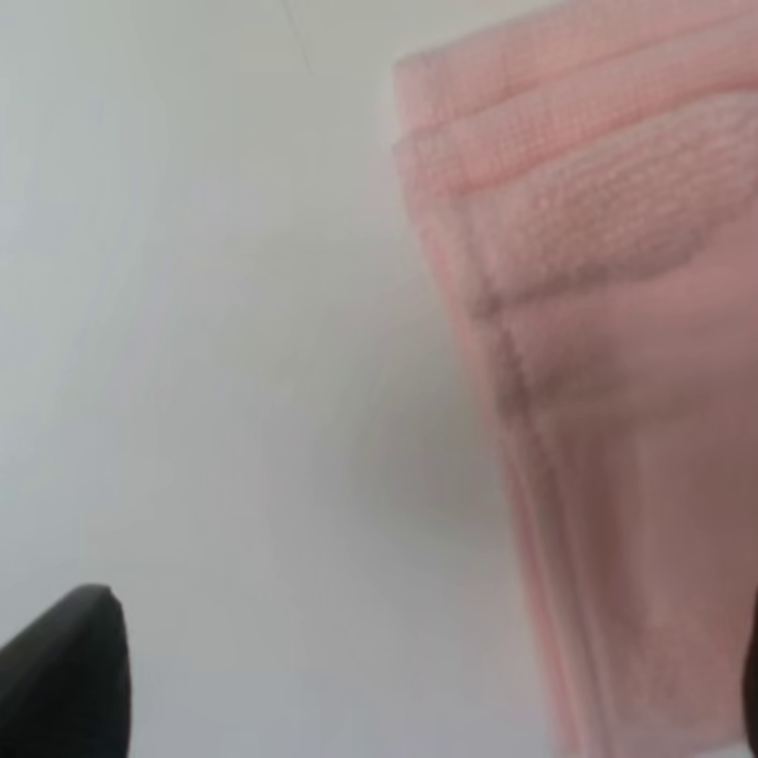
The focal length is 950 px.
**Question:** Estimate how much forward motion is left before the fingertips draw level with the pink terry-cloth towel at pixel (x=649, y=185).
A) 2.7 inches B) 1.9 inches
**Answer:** B) 1.9 inches

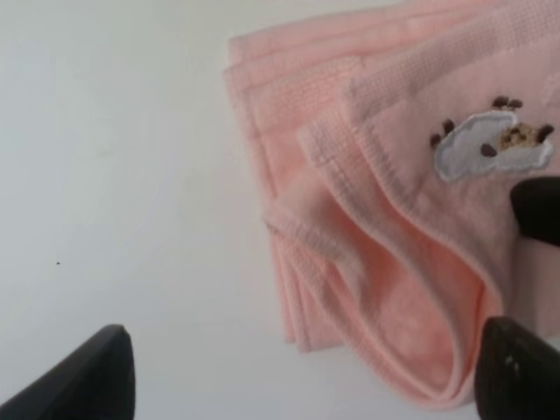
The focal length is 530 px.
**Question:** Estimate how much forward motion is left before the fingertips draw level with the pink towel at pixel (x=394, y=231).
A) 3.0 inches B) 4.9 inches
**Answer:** A) 3.0 inches

